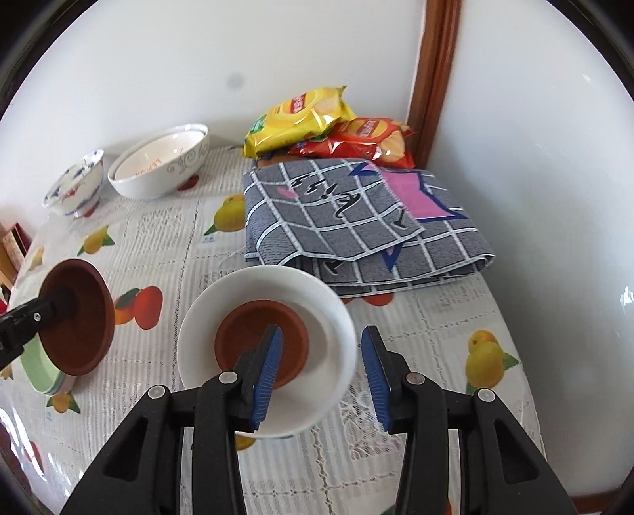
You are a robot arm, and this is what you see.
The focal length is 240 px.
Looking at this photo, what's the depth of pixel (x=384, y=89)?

16.0 in

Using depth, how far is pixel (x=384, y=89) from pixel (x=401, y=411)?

22.1 in

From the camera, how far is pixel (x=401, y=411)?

2.6 in

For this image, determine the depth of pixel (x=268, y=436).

4.5 in

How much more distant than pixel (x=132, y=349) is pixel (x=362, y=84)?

8.2 in

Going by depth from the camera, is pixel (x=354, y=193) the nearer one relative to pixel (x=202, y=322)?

no

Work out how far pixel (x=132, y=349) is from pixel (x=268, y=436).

7.0 in

